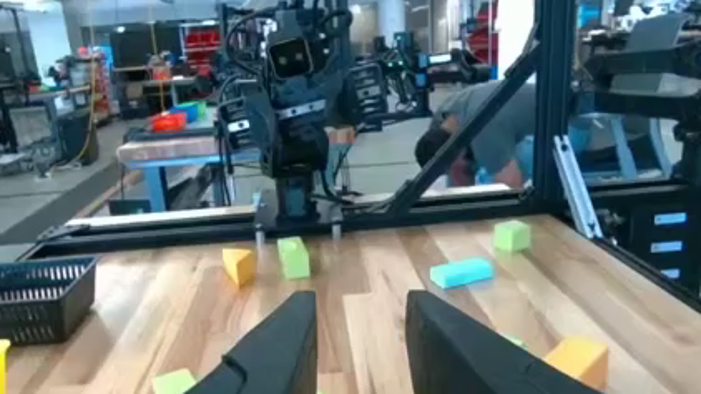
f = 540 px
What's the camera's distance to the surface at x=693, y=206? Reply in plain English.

The distance from the camera to the surface at x=693, y=206 comes out to 2.7 feet.

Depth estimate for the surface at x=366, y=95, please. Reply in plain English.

The distance from the camera to the surface at x=366, y=95 comes out to 2.0 feet.

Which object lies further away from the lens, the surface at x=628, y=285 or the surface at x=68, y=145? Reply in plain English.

Between the surface at x=628, y=285 and the surface at x=68, y=145, the object deeper in the scene is the surface at x=68, y=145.

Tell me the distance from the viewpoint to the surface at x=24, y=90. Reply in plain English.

Along the camera's viewing axis, the surface at x=24, y=90 is 15.4 feet out.

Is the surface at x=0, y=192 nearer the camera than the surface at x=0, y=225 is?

No.

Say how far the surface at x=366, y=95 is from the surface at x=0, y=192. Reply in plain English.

The distance from the surface at x=366, y=95 to the surface at x=0, y=192 is 16.6 feet.

